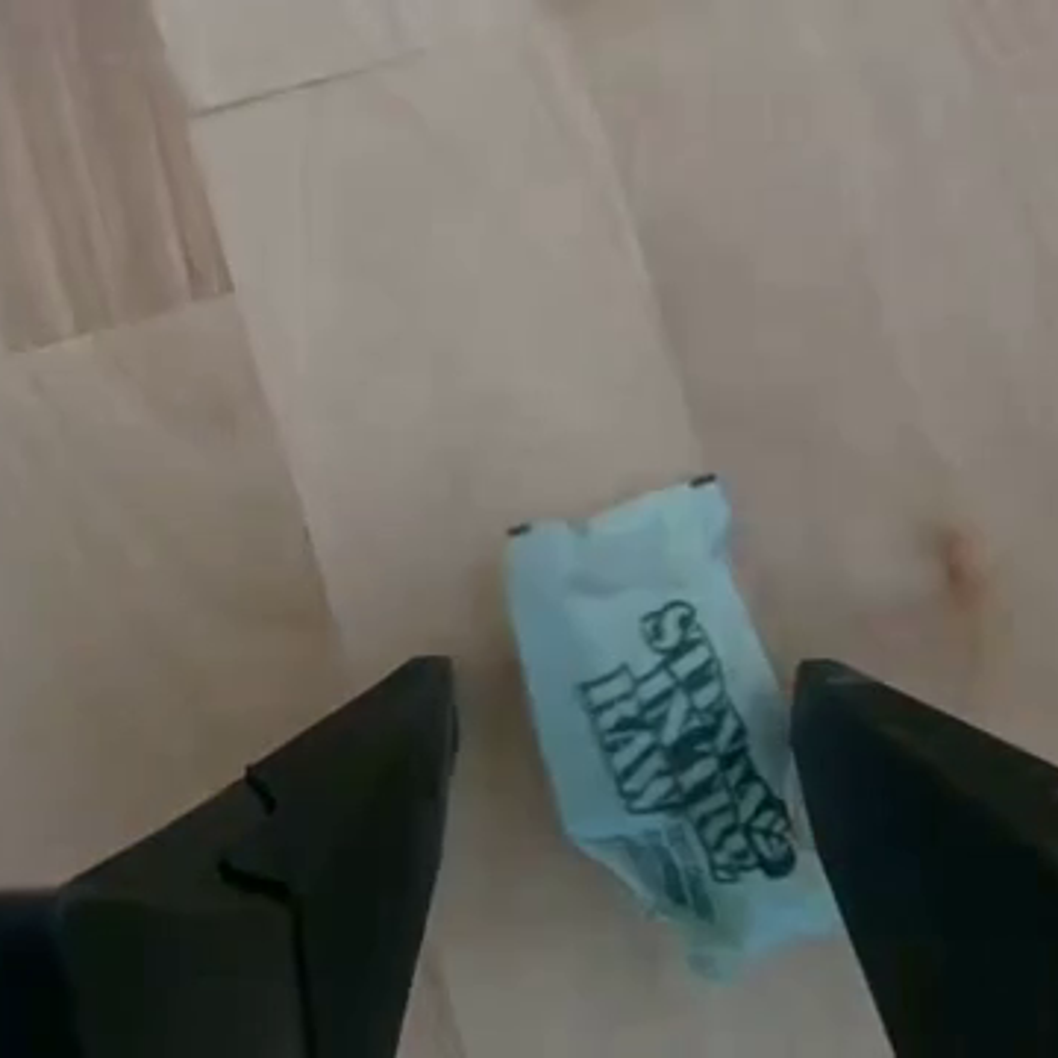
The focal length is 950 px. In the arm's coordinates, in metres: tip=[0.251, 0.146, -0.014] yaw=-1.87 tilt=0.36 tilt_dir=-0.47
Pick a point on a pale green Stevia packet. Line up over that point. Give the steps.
Pale green Stevia packet: at (665, 739)
Spot straight below the gripper: (618, 694)
Error right in the image ~ 0.004 m
Error up in the image ~ -0.003 m
Image right, in the arm's axes = (cos(yaw), sin(yaw)) = (cos(-1.87), sin(-1.87)) = (-0.295, -0.956)
Image up, in the arm's axes = (-sin(yaw), cos(yaw)) = (0.956, -0.295)
Move = error right * image right + error up * image up = 0.004 * (-0.295, -0.956) + (-0.003) * (0.956, -0.295) = (-0.004, -0.003) m
Goal = tip + move = (0.251, 0.146) + (-0.004, -0.003) = (0.247, 0.143) m
Distance to move = sqrt((-0.004)**2 + (-0.003)**2) = 0.005 m
Lined up already (within 0.02 m)? 0.005 < 0.02, so yes
